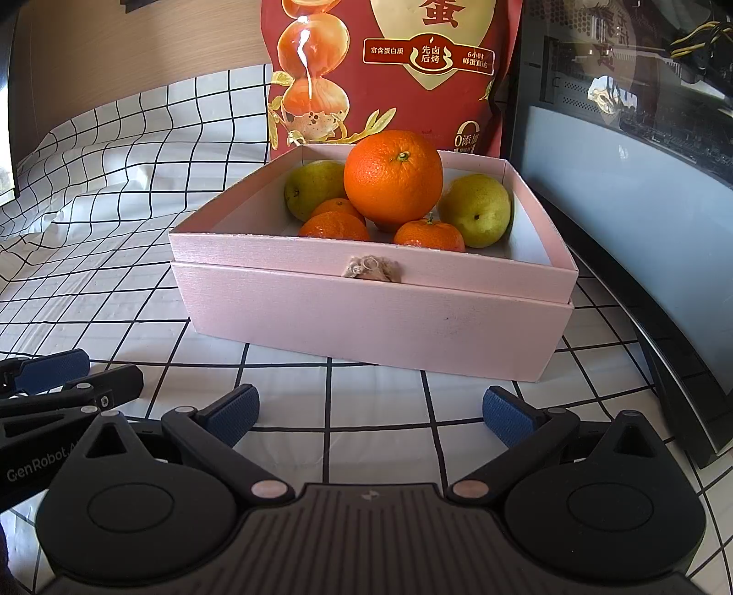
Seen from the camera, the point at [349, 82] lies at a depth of 26.1 cm.
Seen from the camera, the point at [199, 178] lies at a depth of 35.0 cm.
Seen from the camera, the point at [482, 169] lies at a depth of 27.2 cm.
